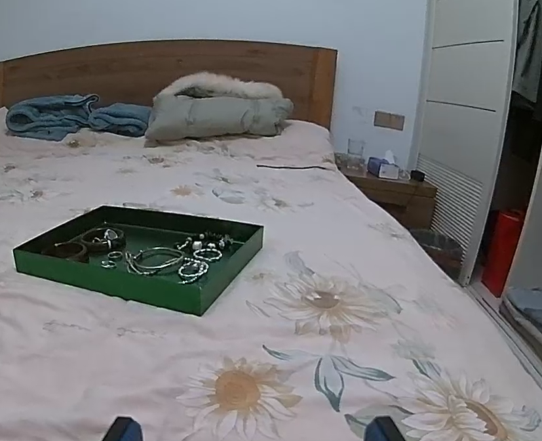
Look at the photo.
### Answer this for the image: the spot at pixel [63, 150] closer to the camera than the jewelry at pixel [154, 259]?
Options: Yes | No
No

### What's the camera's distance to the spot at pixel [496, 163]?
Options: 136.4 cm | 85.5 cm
136.4 cm

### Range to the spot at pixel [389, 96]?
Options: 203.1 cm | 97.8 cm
203.1 cm

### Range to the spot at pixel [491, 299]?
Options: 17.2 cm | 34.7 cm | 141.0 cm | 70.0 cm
141.0 cm

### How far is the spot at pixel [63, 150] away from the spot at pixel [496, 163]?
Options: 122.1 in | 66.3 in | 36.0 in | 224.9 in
66.3 in

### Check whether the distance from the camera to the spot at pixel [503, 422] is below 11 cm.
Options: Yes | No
No

